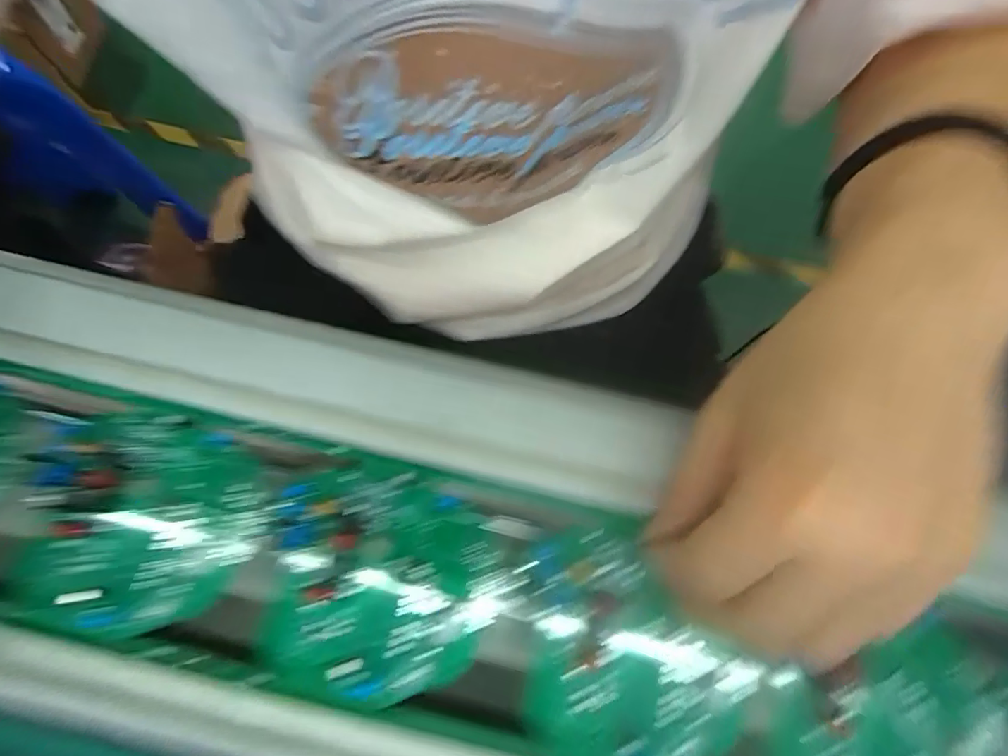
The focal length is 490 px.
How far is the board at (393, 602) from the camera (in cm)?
19.6
